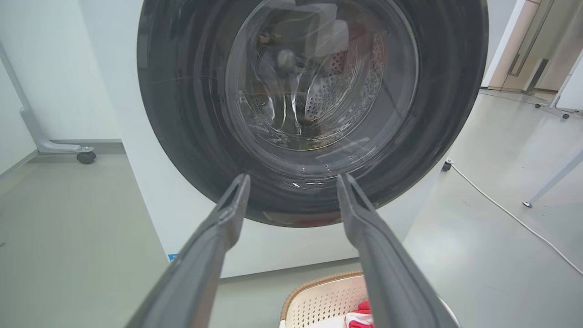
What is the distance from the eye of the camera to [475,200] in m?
1.011

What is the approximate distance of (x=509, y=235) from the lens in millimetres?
853

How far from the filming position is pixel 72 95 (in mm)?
804

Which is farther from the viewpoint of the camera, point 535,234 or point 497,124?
point 497,124

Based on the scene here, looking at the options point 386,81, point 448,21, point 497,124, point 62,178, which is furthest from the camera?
point 497,124

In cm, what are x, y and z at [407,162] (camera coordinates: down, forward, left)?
(-2.2, 41.7, -21.7)

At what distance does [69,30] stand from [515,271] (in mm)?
1691

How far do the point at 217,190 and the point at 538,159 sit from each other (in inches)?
85.60

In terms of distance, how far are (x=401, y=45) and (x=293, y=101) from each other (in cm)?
18.5

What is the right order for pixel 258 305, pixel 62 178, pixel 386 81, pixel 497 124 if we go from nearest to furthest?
pixel 386 81 < pixel 258 305 < pixel 62 178 < pixel 497 124

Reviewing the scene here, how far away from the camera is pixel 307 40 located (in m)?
0.325

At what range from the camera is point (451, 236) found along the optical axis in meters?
0.813

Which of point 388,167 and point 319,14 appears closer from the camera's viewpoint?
point 319,14

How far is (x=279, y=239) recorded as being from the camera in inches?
21.08

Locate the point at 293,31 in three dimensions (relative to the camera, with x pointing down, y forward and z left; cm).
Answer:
(-20.3, 31.1, -0.2)

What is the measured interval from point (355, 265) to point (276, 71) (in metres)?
0.582

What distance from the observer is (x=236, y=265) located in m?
0.564

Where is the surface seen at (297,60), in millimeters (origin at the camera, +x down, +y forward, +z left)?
(-176, 342, -8)

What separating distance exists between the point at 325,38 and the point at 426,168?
0.302 metres

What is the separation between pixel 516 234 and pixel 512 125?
1.826 m

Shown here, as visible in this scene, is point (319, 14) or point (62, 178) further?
point (62, 178)

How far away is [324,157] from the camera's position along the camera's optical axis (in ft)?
1.428

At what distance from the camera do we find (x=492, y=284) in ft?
2.192
